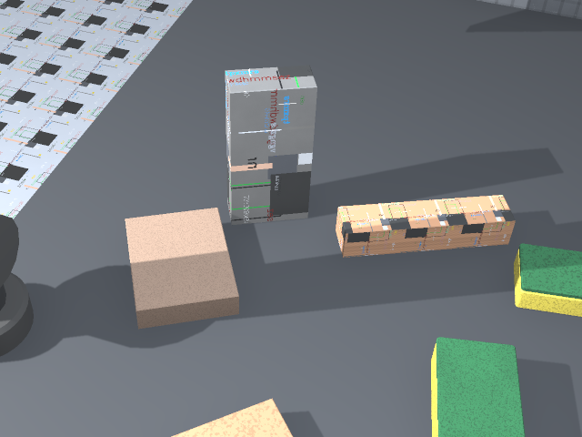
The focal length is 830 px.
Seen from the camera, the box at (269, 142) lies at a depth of 835 millimeters.
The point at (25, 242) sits 874 millimeters from the camera.
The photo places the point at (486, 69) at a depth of 1153 millimeters.
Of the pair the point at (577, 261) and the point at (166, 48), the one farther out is the point at (166, 48).
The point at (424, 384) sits 763 millimeters from the camera.
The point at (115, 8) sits 2932 millimeters from the camera.
